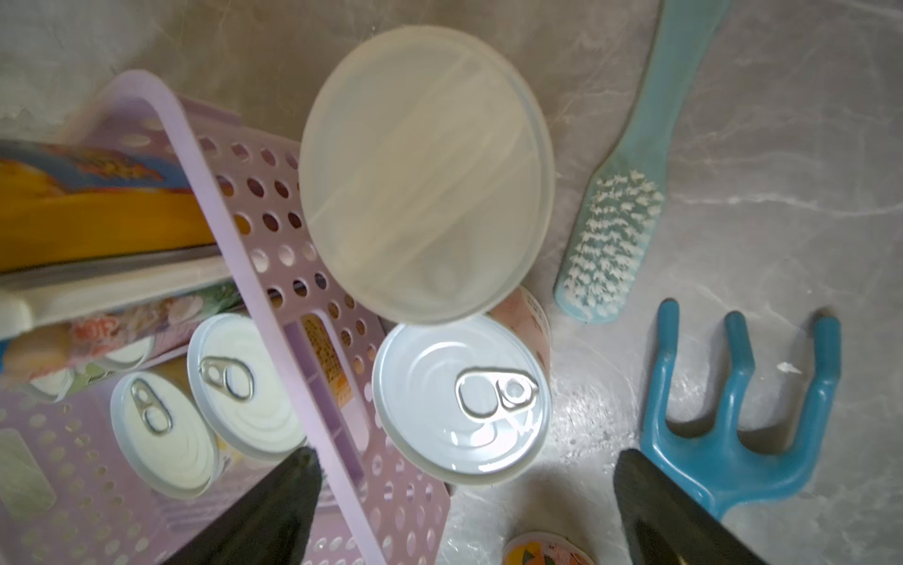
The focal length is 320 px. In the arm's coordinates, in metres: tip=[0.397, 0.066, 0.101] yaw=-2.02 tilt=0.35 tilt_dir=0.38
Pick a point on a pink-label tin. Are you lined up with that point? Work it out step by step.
Pink-label tin: pixel (462, 396)
Where the gripper would land: (486, 393)
Offset right in the image ≈ -0.010 m
Offset up in the image ≈ -0.004 m
Image right, in the arm's axes = (cos(yaw), sin(yaw)) = (cos(-2.02), sin(-2.02)) = (-0.434, -0.901)
Image up, in the arm's axes = (-sin(yaw), cos(yaw)) = (0.901, -0.434)
Move = offset right × image right + offset up × image up = -0.010 × (-0.434, -0.901) + (-0.004) × (0.901, -0.434) = (0.001, 0.011) m
Goal = tip + move = (0.397, 0.066) + (0.001, 0.011) = (0.398, 0.077) m
Distance to move = √(0.001² + 0.011²) = 0.011 m
Lined up (within 0.02 m)? 0.011 < 0.02, so yes
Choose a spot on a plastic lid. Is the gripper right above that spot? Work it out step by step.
Plastic lid: pixel (424, 170)
Where the gripper would land: (486, 393)
Offset right in the image ≈ -0.015 m
Offset up in the image ≈ 0.079 m
Image right, in the arm's axes = (cos(yaw), sin(yaw)) = (cos(-2.02), sin(-2.02)) = (-0.434, -0.901)
Image up, in the arm's axes = (-sin(yaw), cos(yaw)) = (0.901, -0.434)
Move = offset right × image right + offset up × image up = -0.015 × (-0.434, -0.901) + 0.079 × (0.901, -0.434) = (0.078, -0.021) m
Goal = tip + move = (0.397, 0.066) + (0.078, -0.021) = (0.475, 0.045) m
Distance to move = √(0.078² + (-0.021)²) = 0.081 m
Lined up (within 0.02 m)? 0.081 ≥ 0.02, so no
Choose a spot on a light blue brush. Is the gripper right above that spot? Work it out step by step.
Light blue brush: pixel (616, 196)
Where the gripper would land: (486, 393)
Offset right in the image ≈ 0.048 m
Offset up in the image ≈ 0.074 m
Image right, in the arm's axes = (cos(yaw), sin(yaw)) = (cos(-2.02), sin(-2.02)) = (-0.434, -0.901)
Image up, in the arm's axes = (-sin(yaw), cos(yaw)) = (0.901, -0.434)
Move = offset right × image right + offset up × image up = 0.048 × (-0.434, -0.901) + 0.074 × (0.901, -0.434) = (0.046, -0.075) m
Goal = tip + move = (0.397, 0.066) + (0.046, -0.075) = (0.443, -0.009) m
Distance to move = √(0.046² + (-0.075)²) = 0.088 m
Lined up (within 0.02 m)? 0.088 ≥ 0.02, so no
